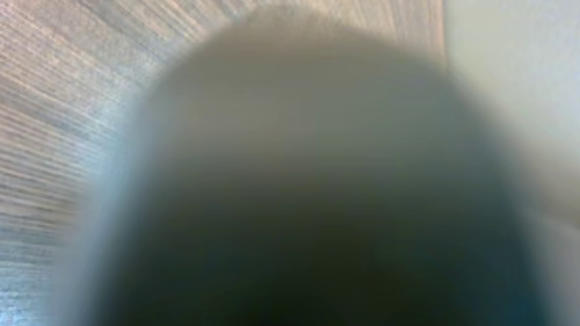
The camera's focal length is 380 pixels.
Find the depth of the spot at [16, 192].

0.163 m

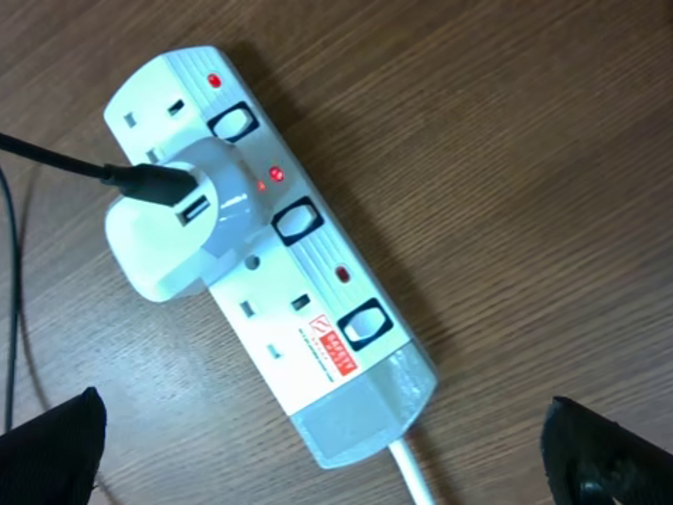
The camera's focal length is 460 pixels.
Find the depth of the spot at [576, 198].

0.196 m

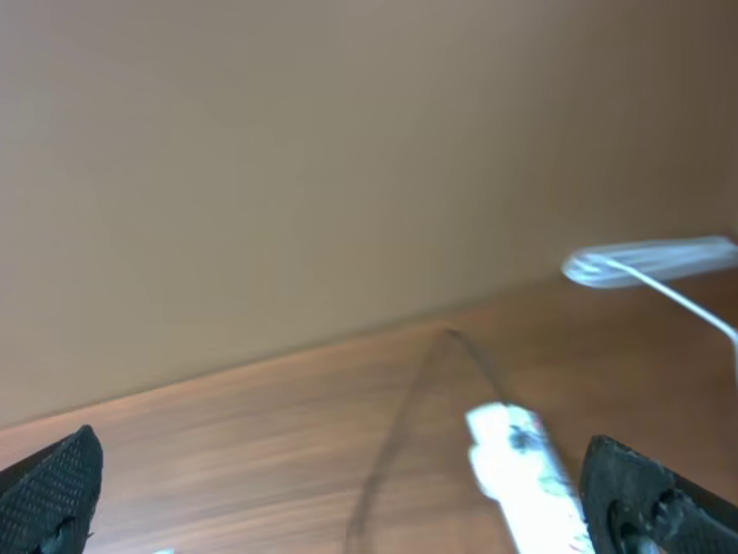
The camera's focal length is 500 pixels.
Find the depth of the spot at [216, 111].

0.505 m

